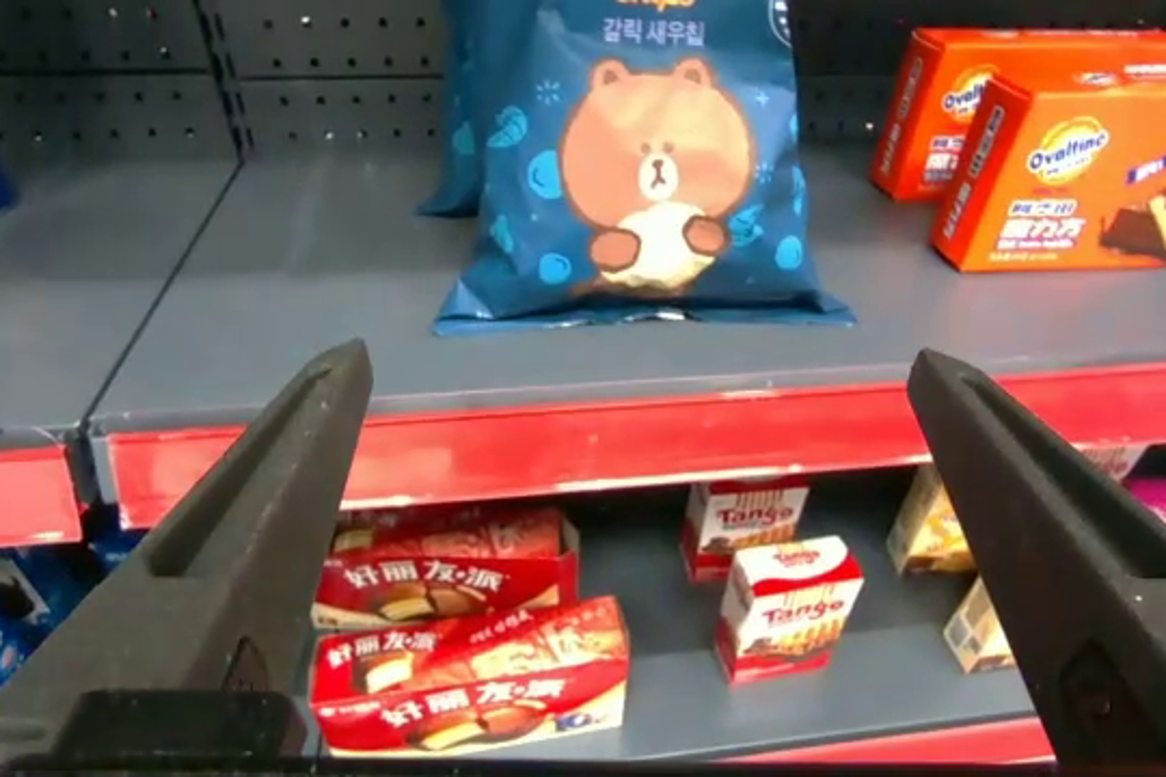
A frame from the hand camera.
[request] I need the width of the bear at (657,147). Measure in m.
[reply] 0.082
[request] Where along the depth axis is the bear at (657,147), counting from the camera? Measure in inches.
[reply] 11.7
